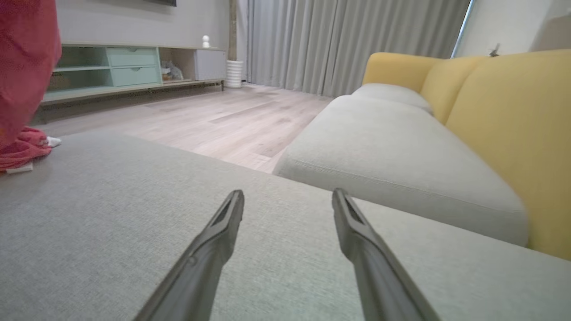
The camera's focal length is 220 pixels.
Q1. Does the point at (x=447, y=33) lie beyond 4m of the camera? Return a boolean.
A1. false

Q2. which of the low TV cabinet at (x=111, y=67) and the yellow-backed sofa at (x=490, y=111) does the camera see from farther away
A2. low TV cabinet

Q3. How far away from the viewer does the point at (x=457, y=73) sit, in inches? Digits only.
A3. 49.4

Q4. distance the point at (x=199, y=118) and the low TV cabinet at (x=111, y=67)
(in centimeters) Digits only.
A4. 74.8

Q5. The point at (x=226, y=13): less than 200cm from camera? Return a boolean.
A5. false

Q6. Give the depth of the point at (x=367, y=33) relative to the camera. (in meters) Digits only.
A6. 2.943

